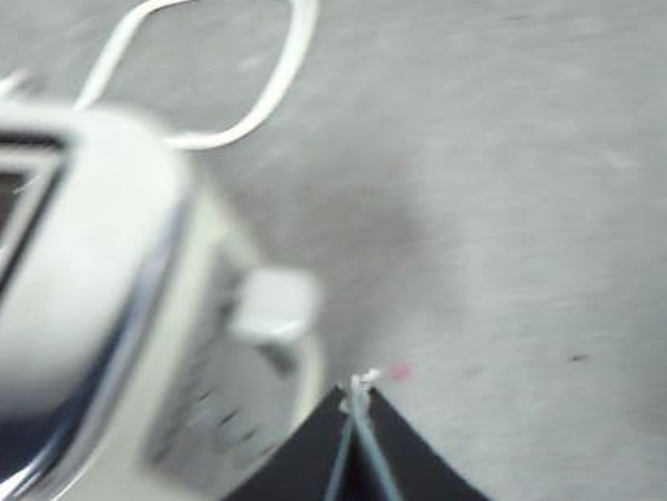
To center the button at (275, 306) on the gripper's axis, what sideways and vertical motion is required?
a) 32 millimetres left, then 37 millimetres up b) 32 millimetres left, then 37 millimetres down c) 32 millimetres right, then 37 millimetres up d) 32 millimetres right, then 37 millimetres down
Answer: b
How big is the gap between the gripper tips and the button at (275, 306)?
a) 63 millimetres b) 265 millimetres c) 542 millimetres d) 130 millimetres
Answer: d
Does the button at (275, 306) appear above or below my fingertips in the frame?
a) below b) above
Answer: b
